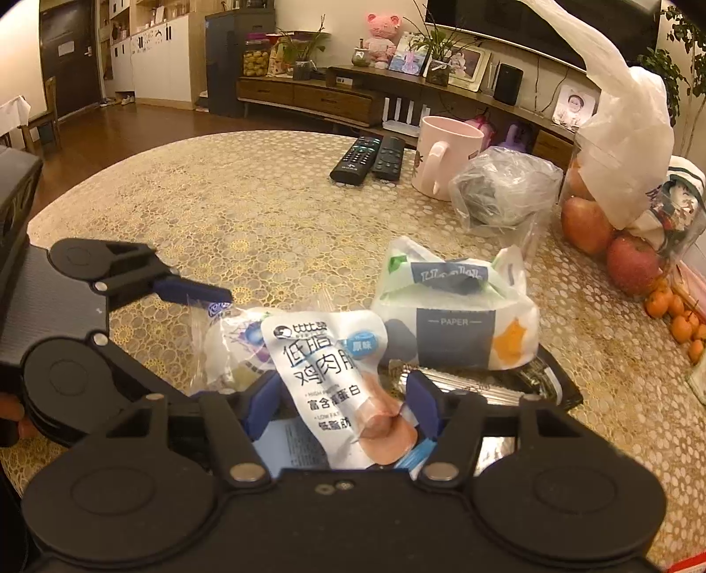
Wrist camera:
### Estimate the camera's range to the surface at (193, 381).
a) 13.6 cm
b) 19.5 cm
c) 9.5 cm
b) 19.5 cm

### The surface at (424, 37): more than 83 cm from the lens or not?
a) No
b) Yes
b) Yes

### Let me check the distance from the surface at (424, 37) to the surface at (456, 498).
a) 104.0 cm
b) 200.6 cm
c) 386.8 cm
b) 200.6 cm

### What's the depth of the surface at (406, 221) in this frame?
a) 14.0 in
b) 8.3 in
a) 14.0 in

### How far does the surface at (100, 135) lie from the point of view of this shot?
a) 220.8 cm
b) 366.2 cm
a) 220.8 cm

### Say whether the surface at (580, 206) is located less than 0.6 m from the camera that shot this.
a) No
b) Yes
b) Yes

